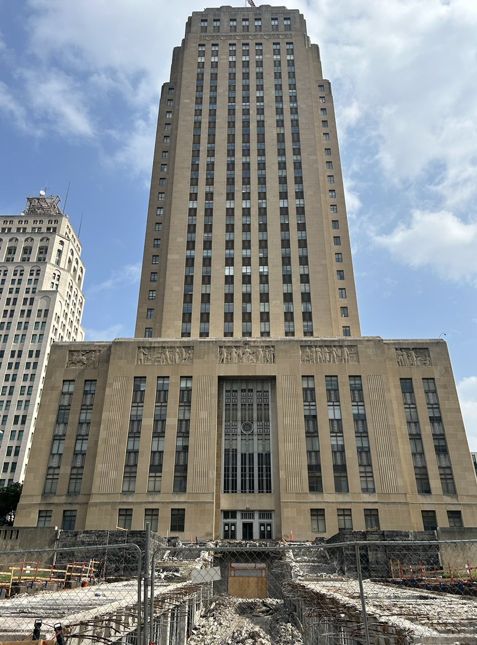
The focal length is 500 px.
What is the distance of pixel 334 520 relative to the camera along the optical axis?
169ft

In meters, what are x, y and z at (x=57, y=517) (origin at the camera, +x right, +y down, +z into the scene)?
(-19.42, 20.95, 53.44)

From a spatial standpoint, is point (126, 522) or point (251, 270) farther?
point (251, 270)

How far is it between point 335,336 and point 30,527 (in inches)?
1668

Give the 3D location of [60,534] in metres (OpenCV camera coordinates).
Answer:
(-15.26, 18.18, 42.62)

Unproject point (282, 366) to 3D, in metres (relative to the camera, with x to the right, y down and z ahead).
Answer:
(5.19, 5.22, 59.22)

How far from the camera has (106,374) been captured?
6109cm

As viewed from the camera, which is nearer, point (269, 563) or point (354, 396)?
point (269, 563)

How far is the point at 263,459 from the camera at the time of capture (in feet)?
186

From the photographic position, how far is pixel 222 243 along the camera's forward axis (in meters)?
76.7

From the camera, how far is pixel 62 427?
58.8 m

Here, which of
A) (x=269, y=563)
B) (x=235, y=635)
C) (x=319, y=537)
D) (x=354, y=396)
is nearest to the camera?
(x=235, y=635)

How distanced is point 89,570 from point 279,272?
51.1m

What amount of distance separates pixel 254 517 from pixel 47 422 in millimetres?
26406

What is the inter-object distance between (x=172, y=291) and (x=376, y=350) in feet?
100

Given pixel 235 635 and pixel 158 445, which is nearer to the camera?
pixel 235 635

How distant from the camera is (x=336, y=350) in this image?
60281mm

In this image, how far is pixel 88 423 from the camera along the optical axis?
58.9m

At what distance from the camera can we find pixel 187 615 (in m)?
21.0

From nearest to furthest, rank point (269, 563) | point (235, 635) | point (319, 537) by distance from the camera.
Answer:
point (235, 635) < point (269, 563) < point (319, 537)

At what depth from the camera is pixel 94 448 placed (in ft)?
187

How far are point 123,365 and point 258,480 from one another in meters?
20.9

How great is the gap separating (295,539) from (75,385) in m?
31.4
